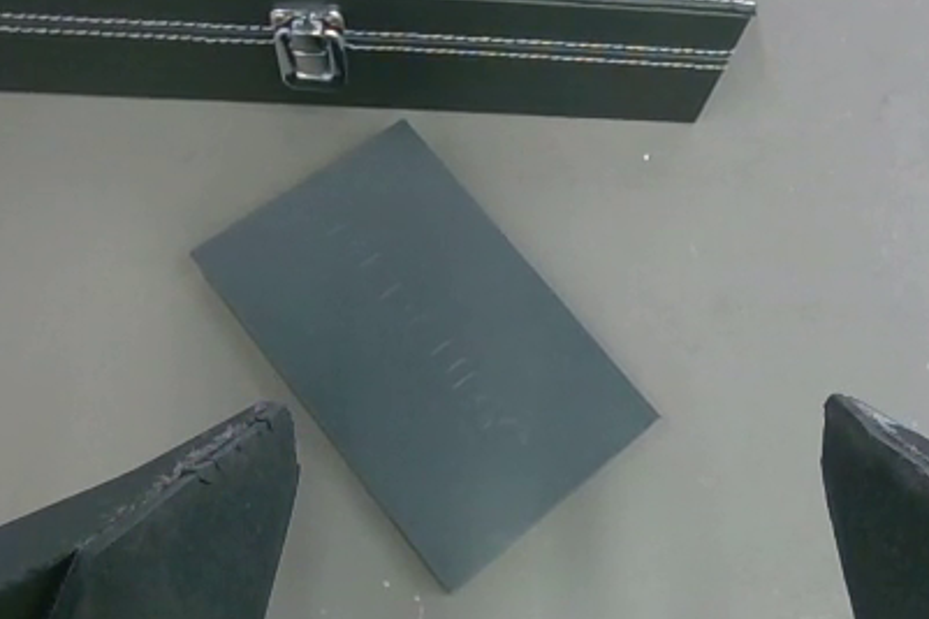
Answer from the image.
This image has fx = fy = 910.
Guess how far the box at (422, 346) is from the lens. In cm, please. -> Close to 34.4 centimetres.
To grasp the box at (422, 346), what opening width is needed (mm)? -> That'd be about 101 millimetres.
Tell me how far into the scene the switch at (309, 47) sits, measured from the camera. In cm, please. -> The camera is 34.6 centimetres from the switch at (309, 47).
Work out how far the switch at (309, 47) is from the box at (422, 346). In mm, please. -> Just about 123 millimetres.
